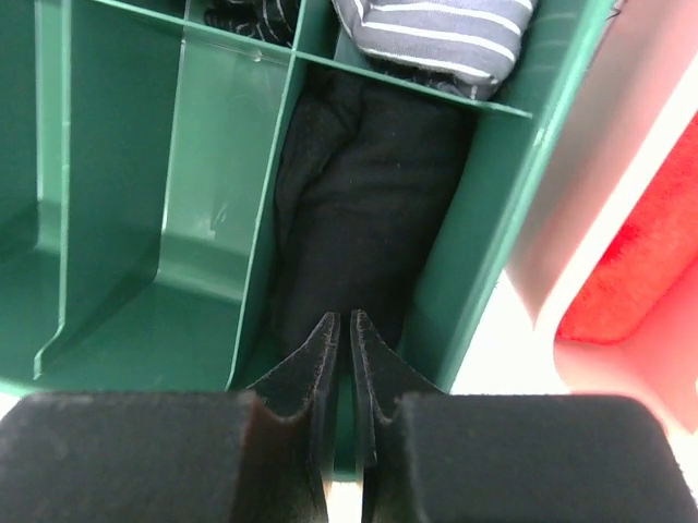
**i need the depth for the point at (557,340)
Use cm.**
14.0 cm

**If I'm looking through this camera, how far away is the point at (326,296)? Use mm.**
137 mm

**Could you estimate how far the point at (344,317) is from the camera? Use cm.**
13.8 cm

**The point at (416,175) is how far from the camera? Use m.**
0.131 m

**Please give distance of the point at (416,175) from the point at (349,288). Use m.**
0.041 m

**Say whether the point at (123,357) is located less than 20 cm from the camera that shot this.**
yes

